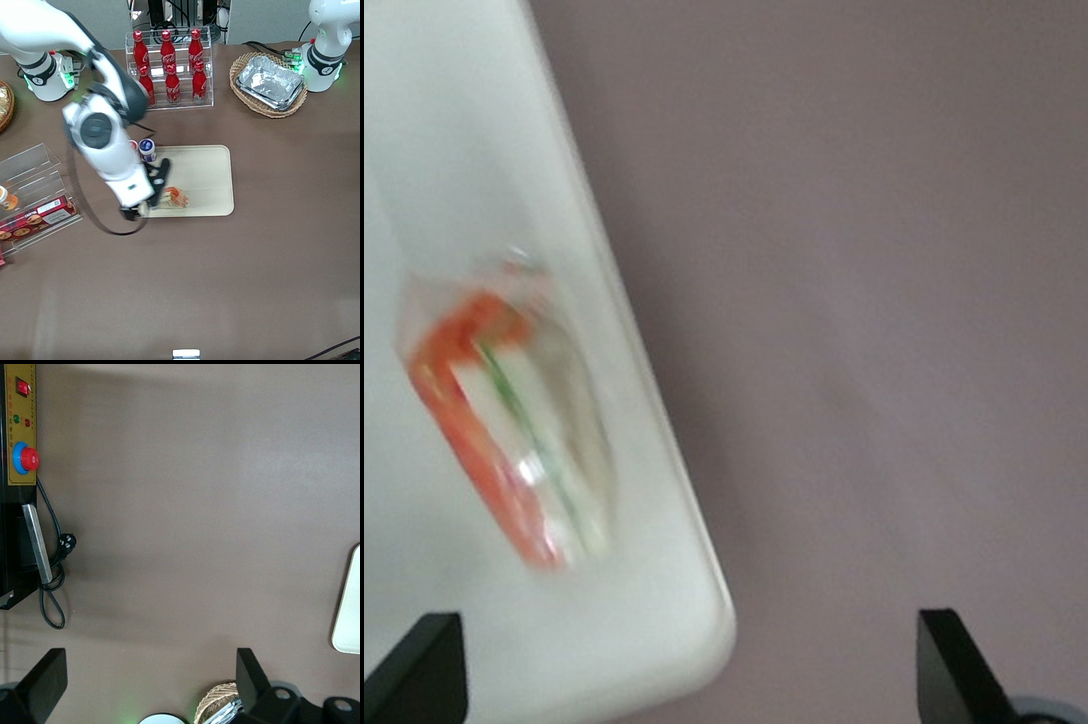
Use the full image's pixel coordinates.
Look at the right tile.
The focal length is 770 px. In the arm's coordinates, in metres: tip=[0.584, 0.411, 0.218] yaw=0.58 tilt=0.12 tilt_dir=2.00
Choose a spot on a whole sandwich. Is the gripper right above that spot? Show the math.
Whole sandwich: pixel (514, 417)
Going straight down, the gripper lands at: (722, 456)
Gap right in the image: about -0.079 m
Gap up in the image: about 0.029 m
Image right, in the arm's axes = (cos(yaw), sin(yaw)) = (cos(0.58), sin(0.58)) = (0.836, 0.548)
Image up, in the arm's axes = (-sin(yaw), cos(yaw)) = (-0.548, 0.836)
Move = gap right * image right + gap up * image up = -0.079 * (0.836, 0.548) + 0.029 * (-0.548, 0.836) = (-0.082, -0.019) m
Target = tip + move = (0.584, 0.411) + (-0.082, -0.019) = (0.502, 0.392) m
Distance to move = sqrt((-0.082)^2 + (-0.019)^2) = 0.084 m
Lined up (within 0.02 m)? 0.084 >= 0.02, so no
